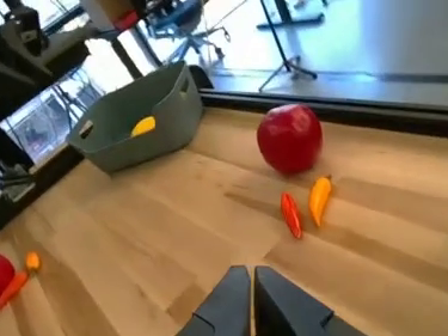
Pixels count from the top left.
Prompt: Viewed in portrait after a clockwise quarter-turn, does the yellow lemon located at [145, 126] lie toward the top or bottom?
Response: Top

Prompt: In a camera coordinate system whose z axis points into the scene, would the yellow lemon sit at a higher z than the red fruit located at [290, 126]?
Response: Yes

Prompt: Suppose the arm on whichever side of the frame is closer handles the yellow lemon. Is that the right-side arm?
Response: No

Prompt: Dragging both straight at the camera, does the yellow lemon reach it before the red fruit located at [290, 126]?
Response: No

